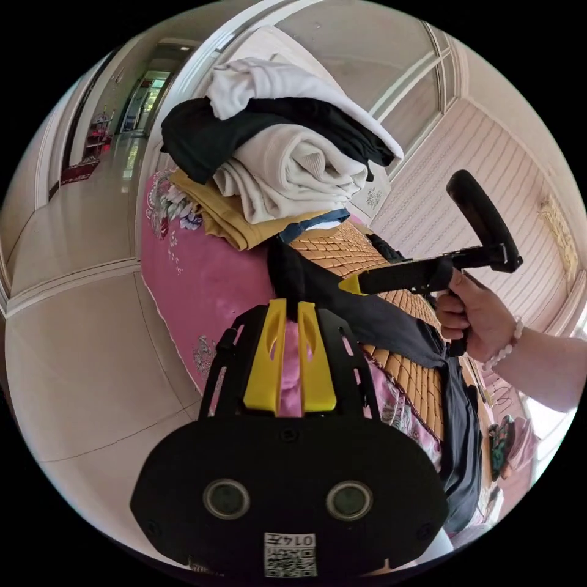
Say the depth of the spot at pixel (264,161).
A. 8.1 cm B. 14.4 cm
B
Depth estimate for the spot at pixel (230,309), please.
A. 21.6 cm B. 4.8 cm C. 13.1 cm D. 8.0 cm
A
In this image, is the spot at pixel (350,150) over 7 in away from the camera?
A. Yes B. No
A
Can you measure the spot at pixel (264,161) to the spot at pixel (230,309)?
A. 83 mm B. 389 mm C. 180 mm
C
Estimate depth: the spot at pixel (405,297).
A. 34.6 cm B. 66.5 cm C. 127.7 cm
B
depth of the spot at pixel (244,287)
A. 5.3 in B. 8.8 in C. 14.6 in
B
